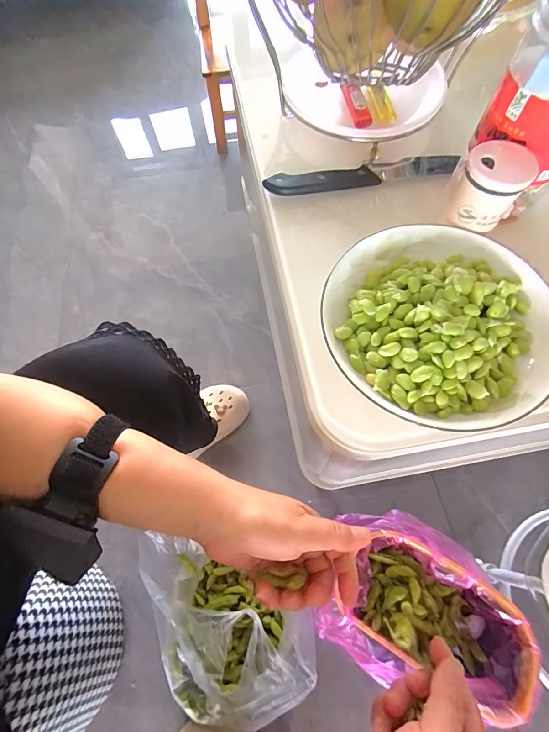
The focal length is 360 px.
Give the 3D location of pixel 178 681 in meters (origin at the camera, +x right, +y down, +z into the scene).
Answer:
(-0.140, 0.461, 0.516)

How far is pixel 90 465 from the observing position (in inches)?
9.68

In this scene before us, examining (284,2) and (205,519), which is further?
(284,2)

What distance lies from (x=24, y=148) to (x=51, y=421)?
1.323 metres

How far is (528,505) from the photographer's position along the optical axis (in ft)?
2.320

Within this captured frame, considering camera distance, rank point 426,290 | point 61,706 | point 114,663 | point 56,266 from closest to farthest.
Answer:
point 426,290 → point 61,706 → point 114,663 → point 56,266

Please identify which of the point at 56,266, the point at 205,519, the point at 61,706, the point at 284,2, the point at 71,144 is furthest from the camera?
the point at 71,144

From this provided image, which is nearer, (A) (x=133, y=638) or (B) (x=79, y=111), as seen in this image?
(A) (x=133, y=638)

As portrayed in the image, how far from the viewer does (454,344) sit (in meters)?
0.257

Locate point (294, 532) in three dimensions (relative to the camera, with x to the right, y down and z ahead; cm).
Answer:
(1.4, 11.4, 24.4)

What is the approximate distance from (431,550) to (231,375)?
49.5 centimetres

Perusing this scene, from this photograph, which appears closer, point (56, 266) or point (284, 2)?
point (284, 2)

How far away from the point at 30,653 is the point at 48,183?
1.203 metres

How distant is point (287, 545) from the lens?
9.62 inches

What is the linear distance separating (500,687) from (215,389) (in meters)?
0.625

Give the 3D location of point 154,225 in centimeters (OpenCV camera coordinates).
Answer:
(-33.6, -39.1, 100.2)

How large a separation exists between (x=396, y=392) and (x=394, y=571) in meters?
0.381

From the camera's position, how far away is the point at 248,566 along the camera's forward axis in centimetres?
27.7

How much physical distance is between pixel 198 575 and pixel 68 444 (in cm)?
46.9

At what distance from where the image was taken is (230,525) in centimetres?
24.3

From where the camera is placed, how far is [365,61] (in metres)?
0.358

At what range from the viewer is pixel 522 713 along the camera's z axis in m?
0.433

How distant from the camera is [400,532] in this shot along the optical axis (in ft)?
1.710
